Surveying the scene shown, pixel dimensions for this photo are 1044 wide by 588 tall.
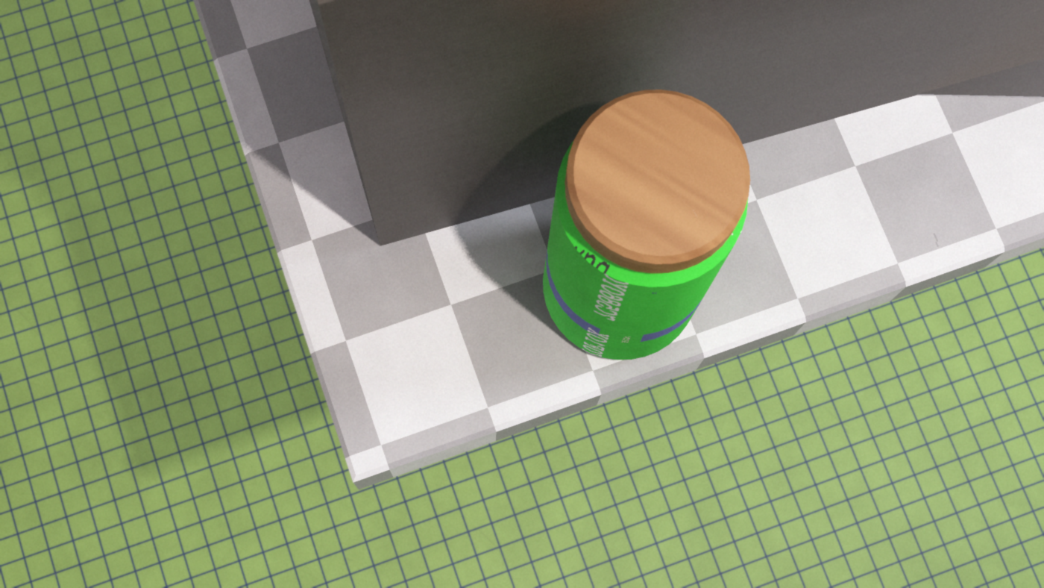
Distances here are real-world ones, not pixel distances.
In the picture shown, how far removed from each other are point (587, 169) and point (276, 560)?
110.8cm

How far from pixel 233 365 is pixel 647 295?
3.652 feet

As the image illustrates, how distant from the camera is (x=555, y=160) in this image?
545 millimetres

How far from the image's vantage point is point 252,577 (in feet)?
4.822

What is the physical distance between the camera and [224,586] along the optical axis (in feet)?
4.812

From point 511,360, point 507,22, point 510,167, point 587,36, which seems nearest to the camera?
point 507,22

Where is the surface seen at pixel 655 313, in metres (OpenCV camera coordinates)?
(0.046, 0.007, 0.494)

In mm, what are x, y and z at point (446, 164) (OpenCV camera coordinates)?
(-27, -46, 513)

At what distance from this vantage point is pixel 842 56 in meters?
0.528

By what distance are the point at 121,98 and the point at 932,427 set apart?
3.097 ft

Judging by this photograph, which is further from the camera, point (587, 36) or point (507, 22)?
point (587, 36)

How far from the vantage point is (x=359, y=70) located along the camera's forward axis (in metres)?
0.415

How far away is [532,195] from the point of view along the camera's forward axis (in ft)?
1.898

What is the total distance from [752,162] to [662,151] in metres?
0.157

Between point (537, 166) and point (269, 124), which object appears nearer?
point (537, 166)

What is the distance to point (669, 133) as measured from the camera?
0.449 metres

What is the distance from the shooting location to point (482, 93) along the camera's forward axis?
1.508ft
